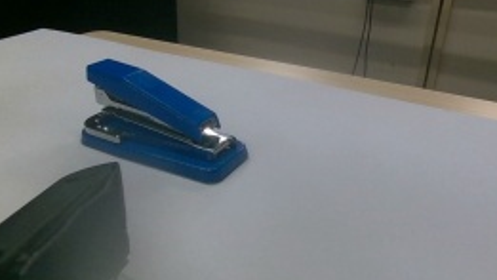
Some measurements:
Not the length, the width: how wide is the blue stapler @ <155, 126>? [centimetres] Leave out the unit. 5.9
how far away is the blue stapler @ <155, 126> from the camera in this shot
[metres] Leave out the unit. 0.308
